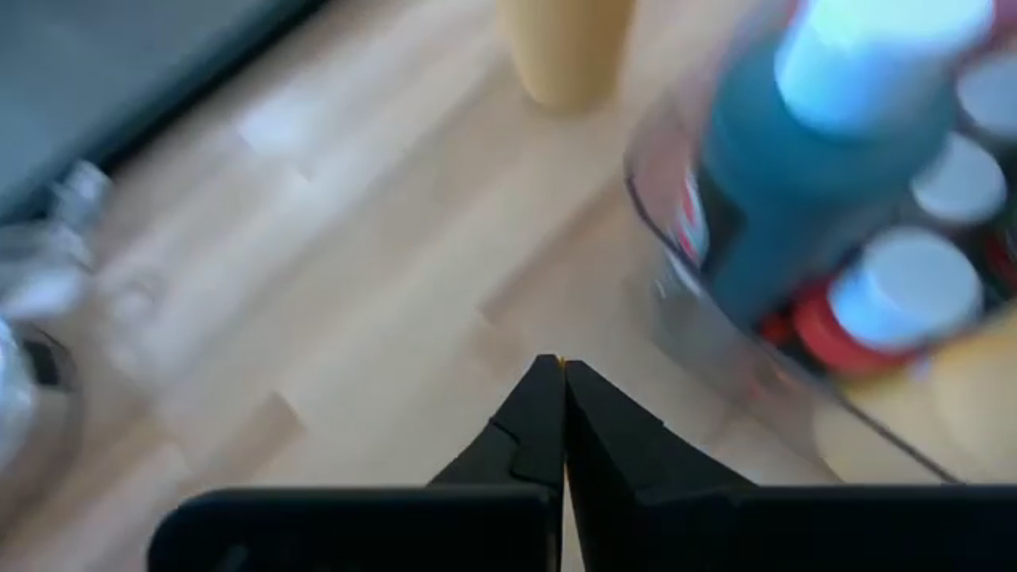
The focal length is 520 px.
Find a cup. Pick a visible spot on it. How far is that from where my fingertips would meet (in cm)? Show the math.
Where the fingertips would meet: pixel (560, 380), depth ≈ 11.0 cm
Cup: pixel (566, 34), depth ≈ 24.1 cm
Ahead = object depth - fingertip depth = 24.1 - 11.0 = 13.1 cm
Right of the fingertips ≈ 1.5 cm
Down from the fingertips ≈ -14.0 cm
Distance = sqrt(ahead^2 + right^2 + down^2) = sqrt(13.1^2 + 1.5^2 + (-14.0)^2) = 19.2 cm
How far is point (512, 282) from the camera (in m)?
0.256
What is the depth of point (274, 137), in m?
0.308
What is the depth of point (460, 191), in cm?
27.9
